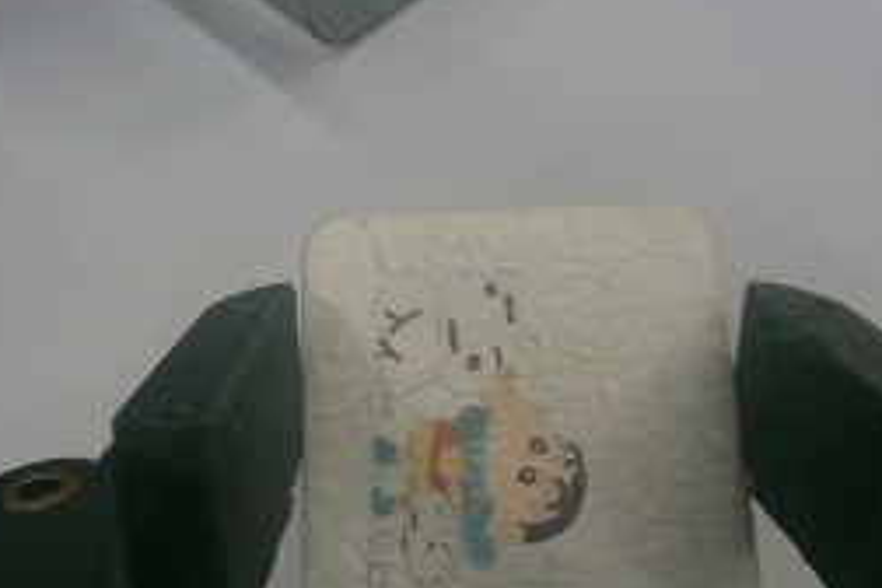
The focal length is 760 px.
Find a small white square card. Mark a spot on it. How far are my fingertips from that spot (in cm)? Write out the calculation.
Where the fingertips would meet: at (524, 390), depth ≈ 11.2 cm
Small white square card: at (523, 498), depth ≈ 8.6 cm
Forward = object depth - fingertip depth = 8.6 - 11.2 = -2.6 cm
Right of the fingertips ≈ -0.2 cm
Down from the fingertips ≈ 1.1 cm
Straight-line distance = √(forward² + right² + down²) = √((-2.6)² + (-0.2)² + 1.1²) = 2.8 cm
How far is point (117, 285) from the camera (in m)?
0.180
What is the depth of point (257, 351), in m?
0.079
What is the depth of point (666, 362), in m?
0.091
